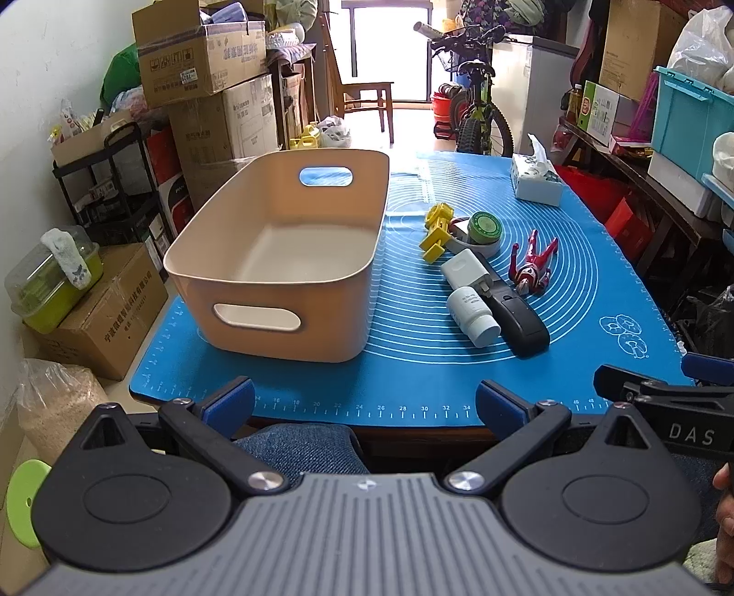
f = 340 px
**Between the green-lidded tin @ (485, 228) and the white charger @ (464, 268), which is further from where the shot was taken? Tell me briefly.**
The green-lidded tin is the farther one.

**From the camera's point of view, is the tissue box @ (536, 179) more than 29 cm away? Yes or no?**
yes

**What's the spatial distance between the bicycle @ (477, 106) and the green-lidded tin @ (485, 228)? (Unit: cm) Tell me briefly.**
Around 91.5 cm.

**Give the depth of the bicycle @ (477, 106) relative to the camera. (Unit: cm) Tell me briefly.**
107.6 cm or so.

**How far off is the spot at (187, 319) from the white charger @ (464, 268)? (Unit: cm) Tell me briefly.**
That's roughly 34.2 cm.

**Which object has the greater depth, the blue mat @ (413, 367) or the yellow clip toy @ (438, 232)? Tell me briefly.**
The yellow clip toy lies farther out.

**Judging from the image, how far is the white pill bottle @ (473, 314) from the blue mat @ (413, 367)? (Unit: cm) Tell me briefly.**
Looks like 8.0 cm.

